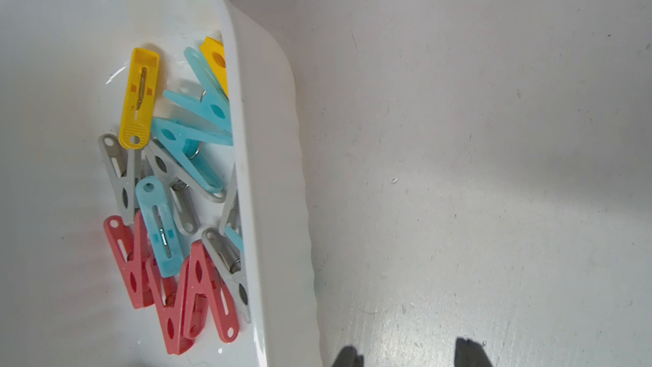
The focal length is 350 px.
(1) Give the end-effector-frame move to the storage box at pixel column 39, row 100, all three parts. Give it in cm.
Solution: 19.0 cm left, 2.3 cm up, 12.3 cm forward
